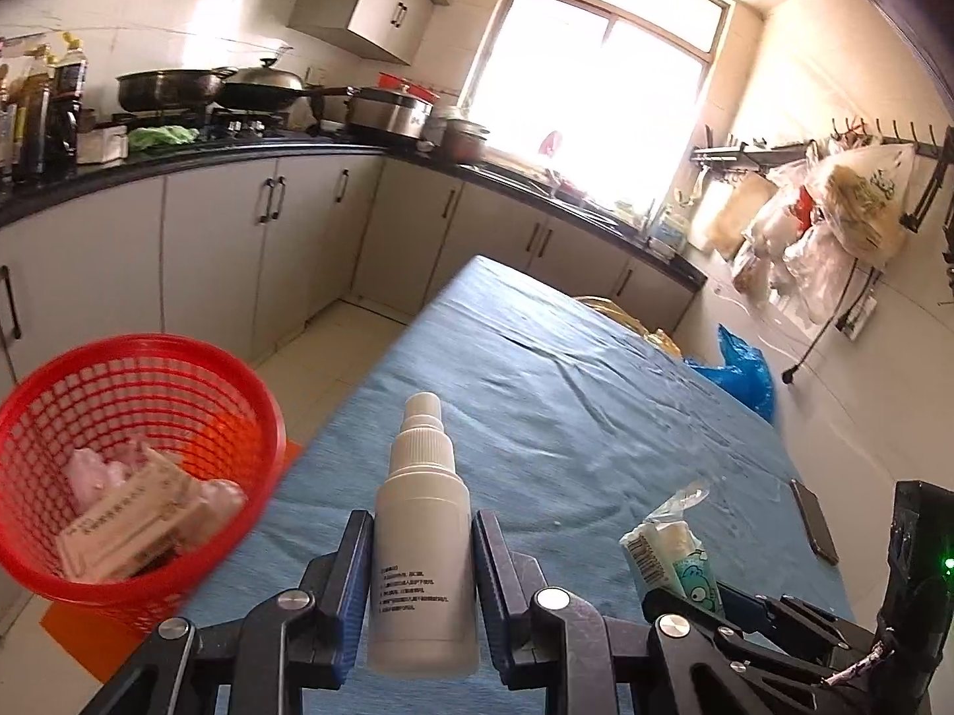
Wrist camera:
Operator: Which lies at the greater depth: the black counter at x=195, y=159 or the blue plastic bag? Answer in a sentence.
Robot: Of the black counter and the blue plastic bag, the more distant from the viewpoint is the blue plastic bag.
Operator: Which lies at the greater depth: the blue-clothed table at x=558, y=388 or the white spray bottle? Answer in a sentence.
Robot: Of the blue-clothed table and the white spray bottle, the more distant from the viewpoint is the blue-clothed table.
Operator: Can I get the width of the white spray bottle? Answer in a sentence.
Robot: Edge to edge, the white spray bottle spans 1.0 in.
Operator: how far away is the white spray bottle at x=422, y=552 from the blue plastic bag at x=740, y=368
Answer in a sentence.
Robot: As the crow flies, the blue plastic bag to the white spray bottle is 45.5 in.
